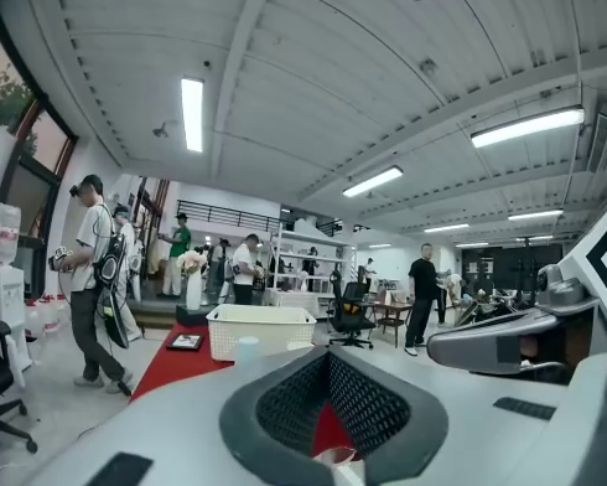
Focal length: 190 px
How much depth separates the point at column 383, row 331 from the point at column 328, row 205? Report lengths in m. 1.41
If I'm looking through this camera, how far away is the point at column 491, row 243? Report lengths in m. 4.04
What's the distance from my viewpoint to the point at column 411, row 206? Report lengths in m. 3.68
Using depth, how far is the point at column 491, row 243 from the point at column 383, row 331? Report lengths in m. 4.55
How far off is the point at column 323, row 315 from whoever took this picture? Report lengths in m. 3.07
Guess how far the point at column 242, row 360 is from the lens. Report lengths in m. 0.41
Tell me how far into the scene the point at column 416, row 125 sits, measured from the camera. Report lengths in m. 1.74
